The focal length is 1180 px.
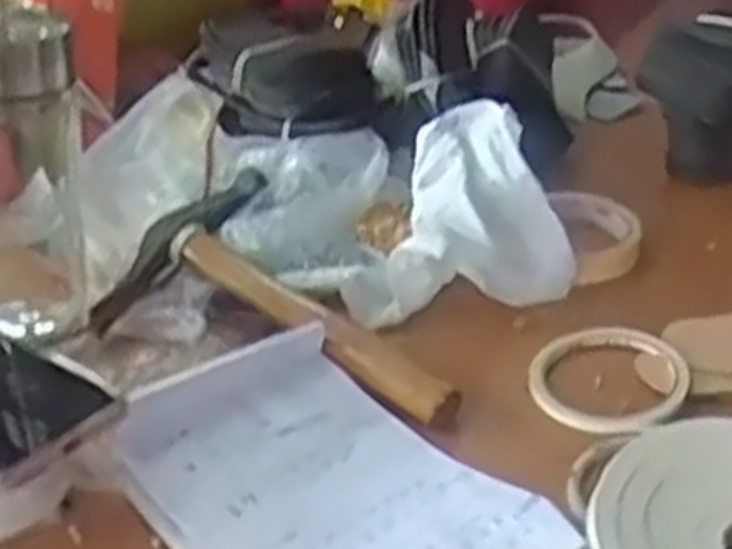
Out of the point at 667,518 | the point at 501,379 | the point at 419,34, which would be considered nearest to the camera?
the point at 667,518

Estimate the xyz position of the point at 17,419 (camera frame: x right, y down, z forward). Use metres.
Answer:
(-0.205, 0.086, 0.729)

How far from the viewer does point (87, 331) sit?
2.347ft

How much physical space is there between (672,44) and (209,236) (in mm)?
366

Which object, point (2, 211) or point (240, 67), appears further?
point (240, 67)

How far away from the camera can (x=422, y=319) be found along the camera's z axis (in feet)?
2.419

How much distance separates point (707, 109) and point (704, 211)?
0.083 meters

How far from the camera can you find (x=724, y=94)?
0.843 m

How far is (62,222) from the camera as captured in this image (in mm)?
682

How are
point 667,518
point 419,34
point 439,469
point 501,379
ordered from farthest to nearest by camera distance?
1. point 419,34
2. point 501,379
3. point 439,469
4. point 667,518

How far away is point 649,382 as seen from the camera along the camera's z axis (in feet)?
2.178

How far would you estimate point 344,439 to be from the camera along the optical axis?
0.632m

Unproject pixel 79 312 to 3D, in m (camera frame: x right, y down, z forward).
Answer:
(-0.168, 0.023, 0.723)

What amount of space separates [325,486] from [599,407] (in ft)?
0.552

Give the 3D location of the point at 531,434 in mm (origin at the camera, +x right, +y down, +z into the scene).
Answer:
(91, 89, 648)

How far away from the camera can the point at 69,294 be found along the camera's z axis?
71.5 cm

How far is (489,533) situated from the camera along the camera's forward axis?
0.553 m

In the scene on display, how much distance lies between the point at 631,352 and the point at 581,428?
0.076 meters

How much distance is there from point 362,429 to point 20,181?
0.224 m

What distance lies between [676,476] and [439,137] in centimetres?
29.9

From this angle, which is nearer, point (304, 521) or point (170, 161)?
point (304, 521)

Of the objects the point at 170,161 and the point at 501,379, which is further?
the point at 170,161

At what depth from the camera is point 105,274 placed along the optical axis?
29.63 inches
